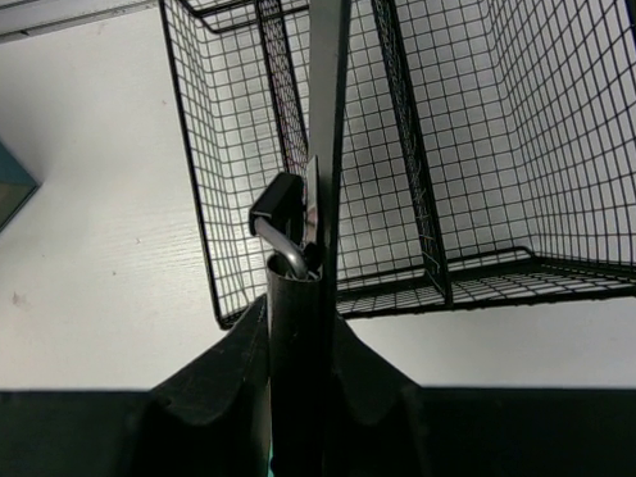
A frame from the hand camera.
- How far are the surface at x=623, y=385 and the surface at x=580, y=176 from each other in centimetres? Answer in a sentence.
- The surface at x=623, y=385 and the surface at x=580, y=176 are 17.0 centimeters apart.
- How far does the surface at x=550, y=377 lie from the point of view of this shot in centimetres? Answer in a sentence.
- The surface at x=550, y=377 lies at roughly 42.0 centimeters from the camera.
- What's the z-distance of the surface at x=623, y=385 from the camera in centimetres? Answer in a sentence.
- The distance from the camera to the surface at x=623, y=385 is 41.2 centimeters.
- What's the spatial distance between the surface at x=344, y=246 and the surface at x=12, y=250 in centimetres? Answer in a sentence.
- The 3D distance between the surface at x=344, y=246 and the surface at x=12, y=250 comes to 33.1 centimeters.
